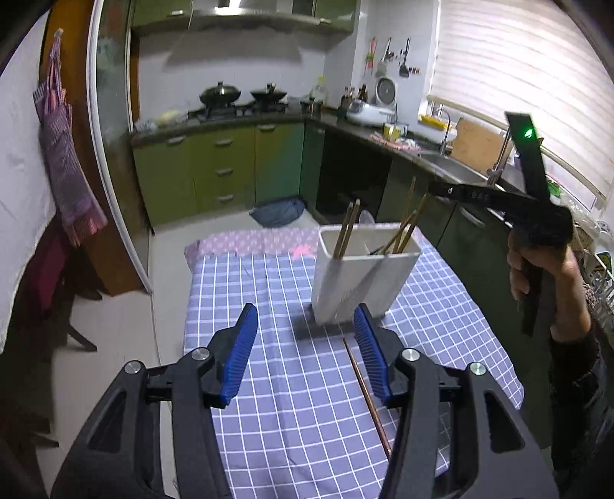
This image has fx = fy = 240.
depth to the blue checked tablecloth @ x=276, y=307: 40 centimetres.
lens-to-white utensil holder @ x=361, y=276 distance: 31 centimetres.
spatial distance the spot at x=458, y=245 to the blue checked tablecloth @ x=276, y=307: 83 centimetres.
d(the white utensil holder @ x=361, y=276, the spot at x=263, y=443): 26 centimetres.
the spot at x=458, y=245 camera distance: 84 centimetres.
